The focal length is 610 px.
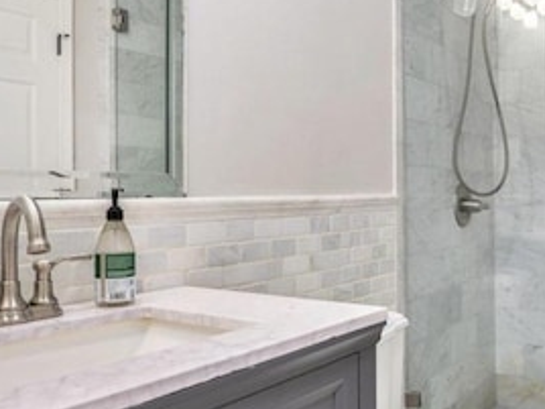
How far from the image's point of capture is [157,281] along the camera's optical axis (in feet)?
4.31

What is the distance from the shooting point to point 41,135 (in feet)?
3.76

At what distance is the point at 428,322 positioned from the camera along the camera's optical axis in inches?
86.4

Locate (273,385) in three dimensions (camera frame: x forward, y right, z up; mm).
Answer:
(813, 7, -238)

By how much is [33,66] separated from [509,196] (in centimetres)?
170

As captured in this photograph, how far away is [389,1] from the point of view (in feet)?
6.94

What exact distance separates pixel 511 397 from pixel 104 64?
6.25 feet

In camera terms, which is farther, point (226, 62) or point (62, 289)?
point (226, 62)

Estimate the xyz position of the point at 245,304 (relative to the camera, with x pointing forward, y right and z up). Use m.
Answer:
(1.12, -0.04, -0.18)

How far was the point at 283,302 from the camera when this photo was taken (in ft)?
3.62

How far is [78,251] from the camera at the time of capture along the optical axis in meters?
1.18

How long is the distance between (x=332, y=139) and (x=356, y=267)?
41 centimetres

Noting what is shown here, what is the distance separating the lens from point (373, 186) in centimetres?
200

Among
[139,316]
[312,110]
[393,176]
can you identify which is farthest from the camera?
[393,176]

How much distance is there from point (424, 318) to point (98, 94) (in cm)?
144

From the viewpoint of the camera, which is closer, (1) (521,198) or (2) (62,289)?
(2) (62,289)

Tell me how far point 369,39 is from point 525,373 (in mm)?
1397

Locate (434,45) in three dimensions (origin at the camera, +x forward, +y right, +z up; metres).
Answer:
(2.22, 0.62, 0.60)

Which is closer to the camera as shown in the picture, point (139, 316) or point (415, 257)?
point (139, 316)

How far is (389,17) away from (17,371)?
1.65 meters

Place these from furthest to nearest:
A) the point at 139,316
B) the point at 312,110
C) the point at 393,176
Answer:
the point at 393,176, the point at 312,110, the point at 139,316

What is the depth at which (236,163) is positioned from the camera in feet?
4.96

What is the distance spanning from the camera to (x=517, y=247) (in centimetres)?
222
